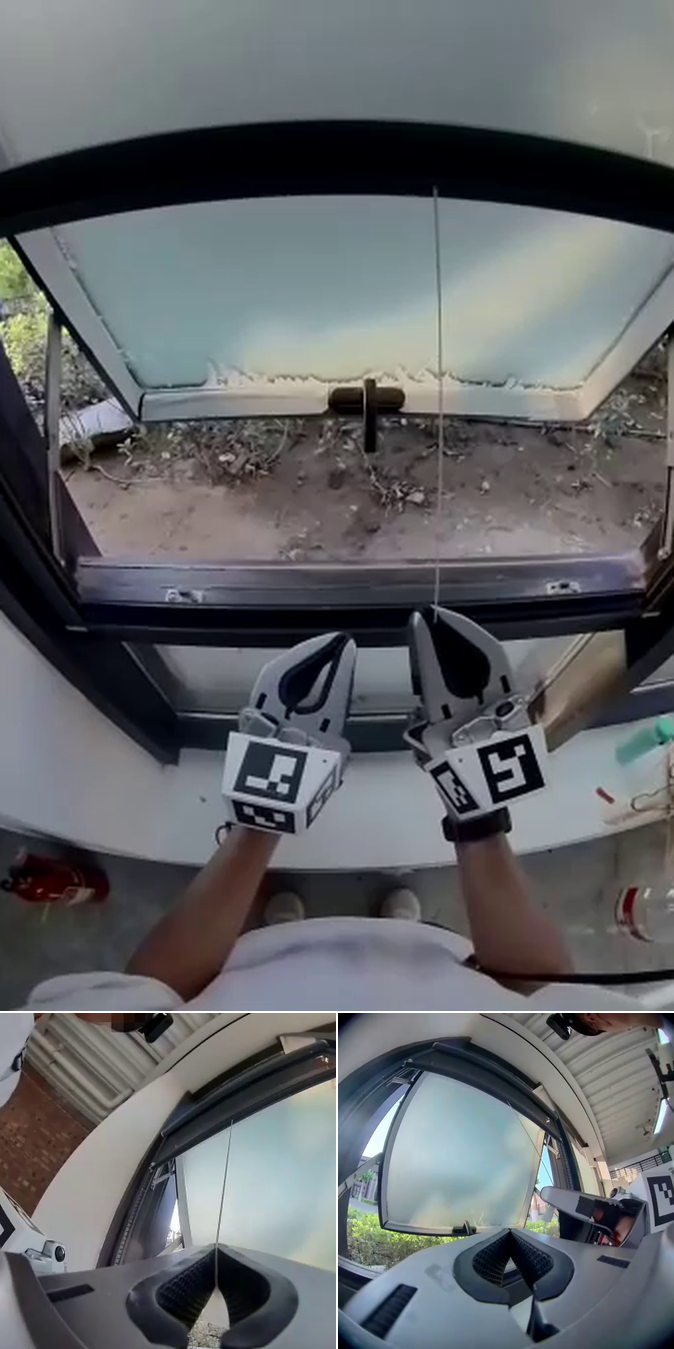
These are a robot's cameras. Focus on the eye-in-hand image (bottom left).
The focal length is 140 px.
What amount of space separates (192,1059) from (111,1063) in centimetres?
107.3

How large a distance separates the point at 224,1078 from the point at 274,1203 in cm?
110.5

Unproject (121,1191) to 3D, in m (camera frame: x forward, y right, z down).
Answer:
(0.583, -0.187, 0.042)

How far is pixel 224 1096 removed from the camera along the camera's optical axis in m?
0.467

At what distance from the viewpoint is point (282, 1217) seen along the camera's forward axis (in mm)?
327

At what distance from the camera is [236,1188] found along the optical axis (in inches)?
18.79

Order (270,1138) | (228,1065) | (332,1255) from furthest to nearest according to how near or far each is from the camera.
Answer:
(228,1065)
(270,1138)
(332,1255)

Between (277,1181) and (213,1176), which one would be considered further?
(213,1176)

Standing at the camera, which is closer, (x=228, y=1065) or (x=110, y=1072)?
(x=228, y=1065)

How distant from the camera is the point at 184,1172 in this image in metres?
0.709

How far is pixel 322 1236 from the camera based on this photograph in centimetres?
22.0

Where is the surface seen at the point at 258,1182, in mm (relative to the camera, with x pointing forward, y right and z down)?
(411, 304, 7)

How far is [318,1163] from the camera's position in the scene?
25.7 centimetres

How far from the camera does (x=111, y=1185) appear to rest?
56.5 centimetres

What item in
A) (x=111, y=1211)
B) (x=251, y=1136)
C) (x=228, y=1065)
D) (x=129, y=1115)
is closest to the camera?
(x=251, y=1136)

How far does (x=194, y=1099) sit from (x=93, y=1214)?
46.32 inches

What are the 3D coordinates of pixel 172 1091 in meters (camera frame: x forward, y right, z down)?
(1.038, 0.002, -0.714)

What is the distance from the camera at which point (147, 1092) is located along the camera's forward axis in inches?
32.81

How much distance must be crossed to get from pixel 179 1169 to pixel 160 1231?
0.302 meters

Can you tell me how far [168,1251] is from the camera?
0.548 metres

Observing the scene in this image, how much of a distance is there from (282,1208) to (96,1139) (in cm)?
72.3

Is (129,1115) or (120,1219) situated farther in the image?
(129,1115)

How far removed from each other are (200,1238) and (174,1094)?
3.438 ft
